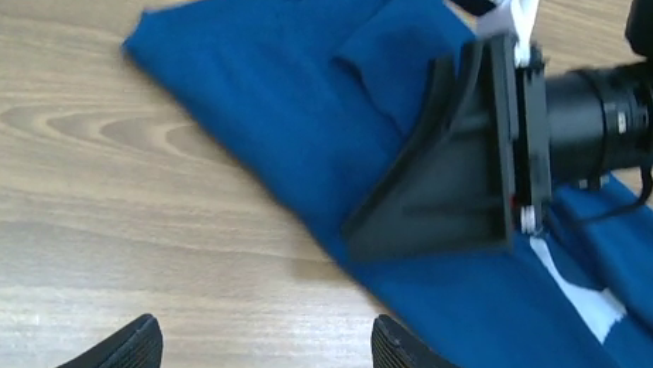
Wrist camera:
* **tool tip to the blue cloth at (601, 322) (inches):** 13
